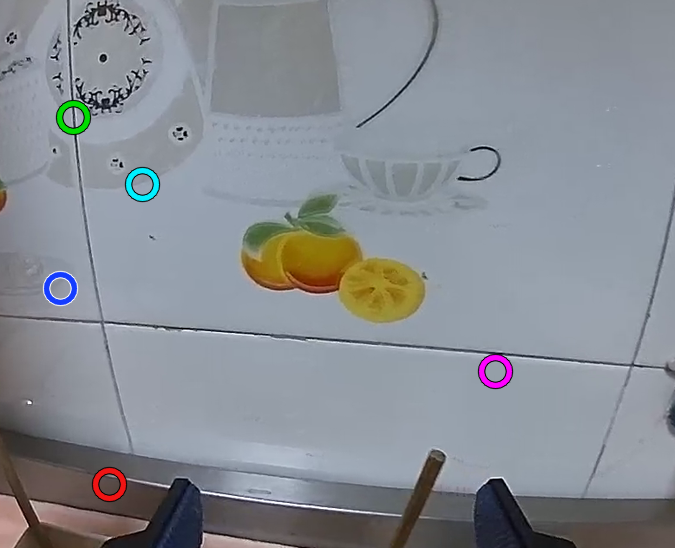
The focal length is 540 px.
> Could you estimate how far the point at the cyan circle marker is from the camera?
Maybe 28.2 cm.
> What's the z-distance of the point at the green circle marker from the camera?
Somewhere near 27.1 cm.
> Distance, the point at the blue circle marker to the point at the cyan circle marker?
approx 9.8 cm
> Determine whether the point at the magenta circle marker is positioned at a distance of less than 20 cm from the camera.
no
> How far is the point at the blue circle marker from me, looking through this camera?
Around 31.6 cm.
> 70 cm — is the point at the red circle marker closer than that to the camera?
yes
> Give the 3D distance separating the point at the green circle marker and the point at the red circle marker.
Looks like 25.5 cm.
